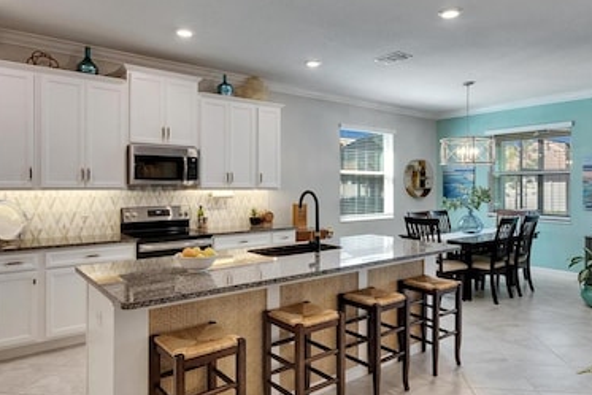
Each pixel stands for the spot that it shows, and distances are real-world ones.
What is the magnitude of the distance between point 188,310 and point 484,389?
6.98ft

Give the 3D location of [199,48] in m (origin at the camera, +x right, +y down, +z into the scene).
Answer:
(-0.96, -1.49, 4.27)

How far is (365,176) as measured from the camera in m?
7.10

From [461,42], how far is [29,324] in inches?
176

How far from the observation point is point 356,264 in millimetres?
2762

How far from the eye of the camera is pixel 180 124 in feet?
14.9

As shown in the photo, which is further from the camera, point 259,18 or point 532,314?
point 532,314

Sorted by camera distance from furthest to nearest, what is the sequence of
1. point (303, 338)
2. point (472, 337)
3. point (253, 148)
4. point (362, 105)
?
point (362, 105), point (253, 148), point (472, 337), point (303, 338)

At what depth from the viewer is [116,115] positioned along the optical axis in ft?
13.6

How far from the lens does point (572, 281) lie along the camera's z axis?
6.21 m

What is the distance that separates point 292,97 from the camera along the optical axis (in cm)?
593

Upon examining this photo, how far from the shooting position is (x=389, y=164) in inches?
289

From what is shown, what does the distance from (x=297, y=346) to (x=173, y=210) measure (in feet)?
9.09

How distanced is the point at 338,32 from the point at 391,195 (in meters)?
3.99

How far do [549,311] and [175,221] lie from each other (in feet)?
13.8

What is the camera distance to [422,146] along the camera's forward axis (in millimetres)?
7805

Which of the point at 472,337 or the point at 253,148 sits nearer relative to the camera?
the point at 472,337

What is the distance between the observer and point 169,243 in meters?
4.15

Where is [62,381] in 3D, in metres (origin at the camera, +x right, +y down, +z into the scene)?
(-1.67, 1.32, 3.20)

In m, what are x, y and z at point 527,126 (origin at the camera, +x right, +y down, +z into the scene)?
(3.65, -1.13, 6.79)

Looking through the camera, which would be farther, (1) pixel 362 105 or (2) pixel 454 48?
(1) pixel 362 105

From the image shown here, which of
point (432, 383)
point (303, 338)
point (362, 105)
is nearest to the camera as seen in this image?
point (303, 338)

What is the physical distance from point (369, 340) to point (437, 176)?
5586mm
